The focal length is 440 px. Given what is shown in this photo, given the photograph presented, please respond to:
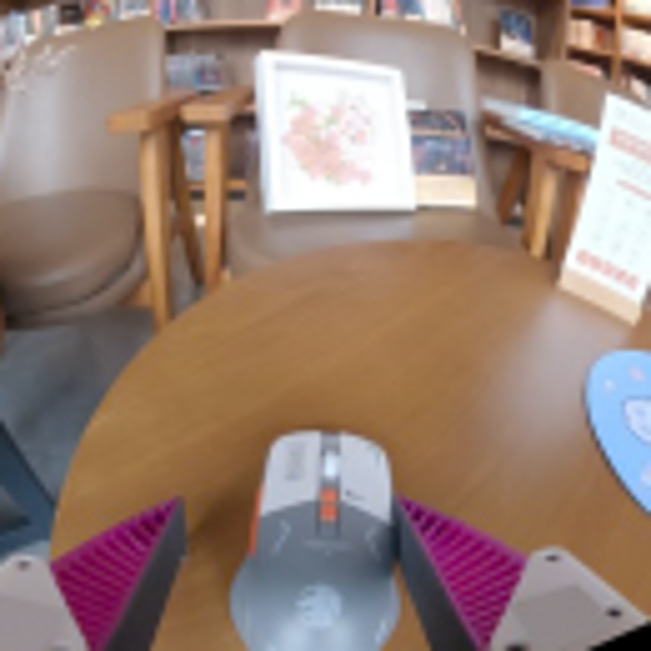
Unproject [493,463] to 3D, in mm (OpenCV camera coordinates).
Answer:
(102, 81, 241)

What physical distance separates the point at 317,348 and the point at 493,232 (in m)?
0.575

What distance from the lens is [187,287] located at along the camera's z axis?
1.335 m

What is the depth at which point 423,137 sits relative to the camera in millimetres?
819

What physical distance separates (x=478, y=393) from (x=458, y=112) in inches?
30.66

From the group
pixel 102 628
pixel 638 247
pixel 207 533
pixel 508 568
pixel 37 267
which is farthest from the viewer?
pixel 37 267

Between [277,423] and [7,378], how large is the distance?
1073 mm

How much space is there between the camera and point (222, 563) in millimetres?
180

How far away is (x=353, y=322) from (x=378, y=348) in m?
0.034

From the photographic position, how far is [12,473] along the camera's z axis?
1.478 ft

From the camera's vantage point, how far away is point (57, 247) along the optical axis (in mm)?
607

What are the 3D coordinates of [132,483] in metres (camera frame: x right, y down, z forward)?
(-0.102, 0.084, 0.207)

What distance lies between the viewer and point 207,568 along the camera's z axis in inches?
6.93

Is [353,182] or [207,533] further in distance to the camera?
[353,182]

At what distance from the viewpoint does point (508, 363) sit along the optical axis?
317 mm

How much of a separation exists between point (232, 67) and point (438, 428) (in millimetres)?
1970

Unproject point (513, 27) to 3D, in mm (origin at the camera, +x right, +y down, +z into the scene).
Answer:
(872, -1332, 1476)

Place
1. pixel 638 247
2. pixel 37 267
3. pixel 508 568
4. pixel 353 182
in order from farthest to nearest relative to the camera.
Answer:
pixel 353 182, pixel 37 267, pixel 638 247, pixel 508 568

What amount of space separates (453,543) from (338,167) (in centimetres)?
70.8

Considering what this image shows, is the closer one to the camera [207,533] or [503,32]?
[207,533]

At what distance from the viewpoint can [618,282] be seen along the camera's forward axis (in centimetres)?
39.2

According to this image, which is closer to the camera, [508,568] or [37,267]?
[508,568]

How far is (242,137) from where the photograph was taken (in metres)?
1.816
